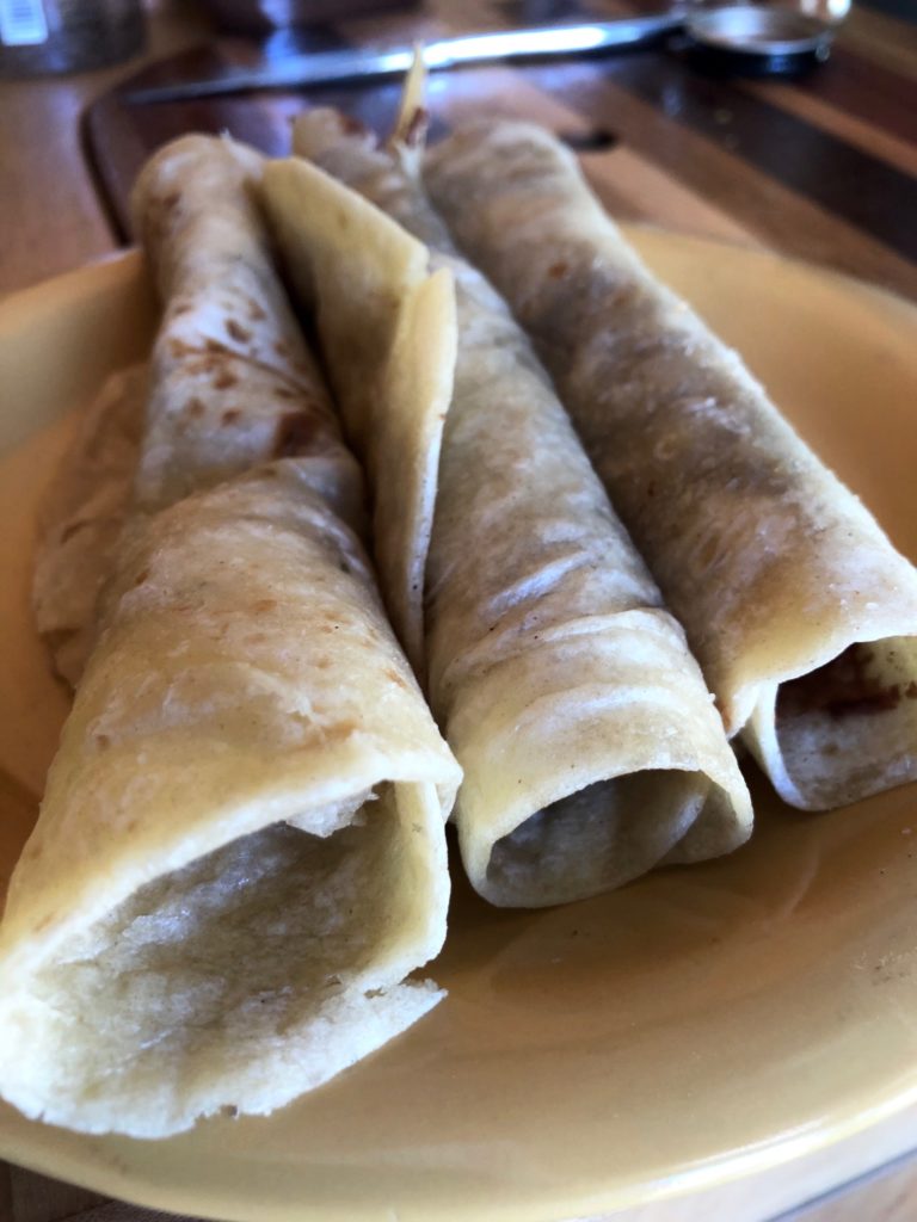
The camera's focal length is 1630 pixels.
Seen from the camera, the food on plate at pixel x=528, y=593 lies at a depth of 22.1 centimeters.
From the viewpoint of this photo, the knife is 51.1 centimeters away.
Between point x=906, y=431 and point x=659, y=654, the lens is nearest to point x=659, y=654.
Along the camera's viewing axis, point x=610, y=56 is 52.7 centimeters out.
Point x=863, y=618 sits 20.7 centimeters from the camera.
